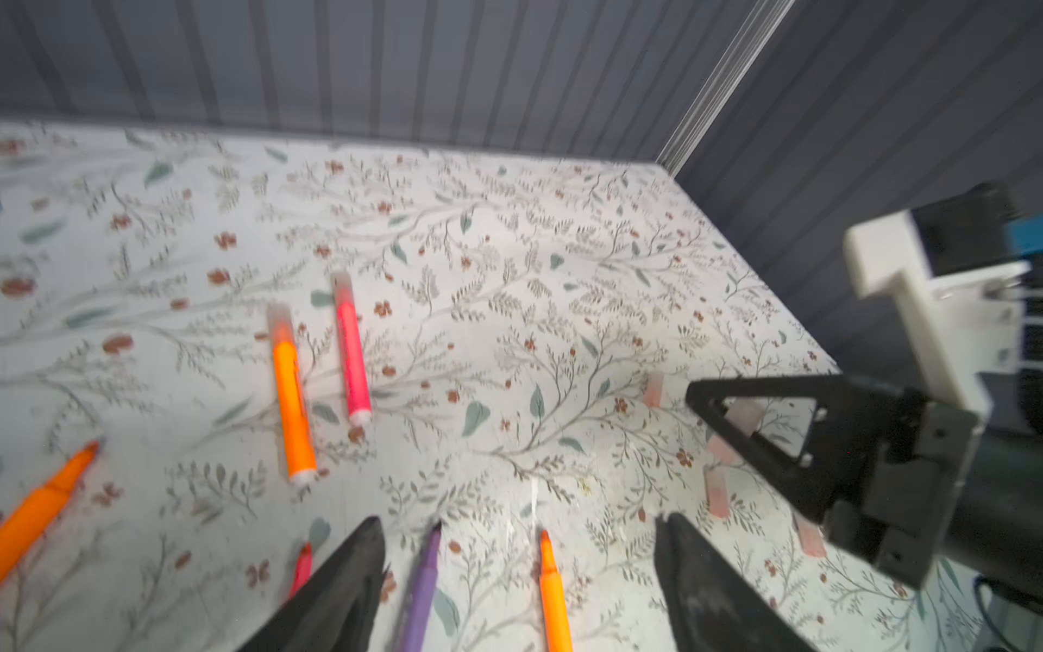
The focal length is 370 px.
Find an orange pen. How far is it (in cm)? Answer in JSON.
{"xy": [302, 471], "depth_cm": 23.1}
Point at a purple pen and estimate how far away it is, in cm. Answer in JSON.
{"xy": [421, 596], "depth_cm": 21.8}
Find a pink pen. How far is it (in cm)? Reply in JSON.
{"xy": [360, 411], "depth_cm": 26.3}
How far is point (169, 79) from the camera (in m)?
0.372
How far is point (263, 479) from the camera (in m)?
0.232
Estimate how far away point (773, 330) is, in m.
0.538
